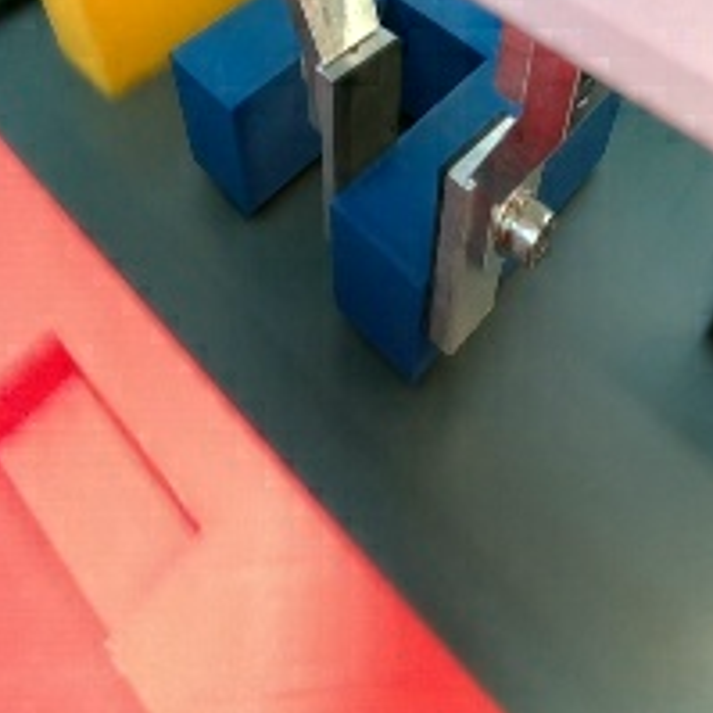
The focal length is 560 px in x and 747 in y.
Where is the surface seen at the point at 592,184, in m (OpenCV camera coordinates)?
(0.081, -0.044, 0.191)

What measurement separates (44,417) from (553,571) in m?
0.112

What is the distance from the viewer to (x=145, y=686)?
0.238 feet

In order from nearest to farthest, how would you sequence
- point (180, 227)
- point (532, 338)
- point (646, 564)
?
point (646, 564), point (532, 338), point (180, 227)

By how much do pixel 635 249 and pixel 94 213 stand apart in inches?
6.99

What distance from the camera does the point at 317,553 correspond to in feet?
0.262

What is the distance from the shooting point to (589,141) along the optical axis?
0.181 meters

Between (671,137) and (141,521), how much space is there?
203mm

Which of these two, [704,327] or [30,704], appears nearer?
[30,704]

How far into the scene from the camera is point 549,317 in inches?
6.55

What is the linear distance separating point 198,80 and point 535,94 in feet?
0.359

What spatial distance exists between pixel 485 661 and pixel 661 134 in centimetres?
16.0

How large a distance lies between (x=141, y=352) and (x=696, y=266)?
166mm

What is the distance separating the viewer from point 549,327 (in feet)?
0.540

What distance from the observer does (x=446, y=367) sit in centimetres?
15.9

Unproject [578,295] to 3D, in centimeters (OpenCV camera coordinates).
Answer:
(6.8, -1.4, 17.0)

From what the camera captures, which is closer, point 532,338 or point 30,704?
point 30,704

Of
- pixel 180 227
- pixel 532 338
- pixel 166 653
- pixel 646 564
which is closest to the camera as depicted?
pixel 166 653

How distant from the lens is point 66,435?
10.0 cm

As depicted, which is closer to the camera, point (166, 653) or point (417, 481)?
point (166, 653)

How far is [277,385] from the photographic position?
0.516ft

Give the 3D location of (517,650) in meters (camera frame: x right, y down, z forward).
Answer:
(0.037, 0.050, 0.124)

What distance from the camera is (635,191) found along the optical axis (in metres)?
0.190
